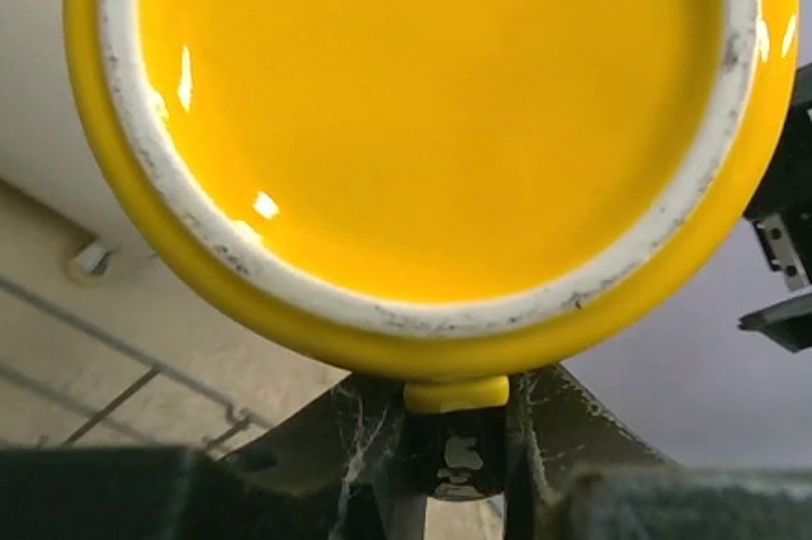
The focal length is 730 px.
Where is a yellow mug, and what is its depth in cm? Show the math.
Location: (430, 19)
Endpoints: (73, 77), (792, 77)
Apparent size = 792 - 73 = 719 px
True size: about 7.9 cm
Depth = focal length * true size / apparent size = 730 * 7.9 / 719 = 8.0 cm
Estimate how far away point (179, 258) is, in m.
0.078
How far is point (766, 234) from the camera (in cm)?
36.6
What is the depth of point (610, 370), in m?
0.864
